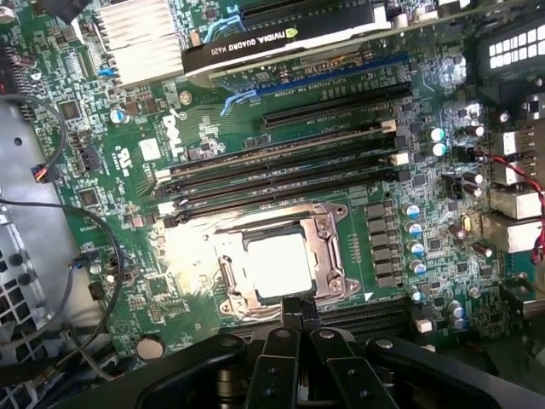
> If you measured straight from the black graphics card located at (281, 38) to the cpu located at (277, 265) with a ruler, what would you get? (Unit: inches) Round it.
6 inches
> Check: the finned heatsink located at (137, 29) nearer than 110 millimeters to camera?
Nope
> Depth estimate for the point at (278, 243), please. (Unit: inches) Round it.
9 inches
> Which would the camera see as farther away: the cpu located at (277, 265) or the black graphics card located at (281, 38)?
The cpu
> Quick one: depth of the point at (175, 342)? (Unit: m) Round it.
0.26 meters
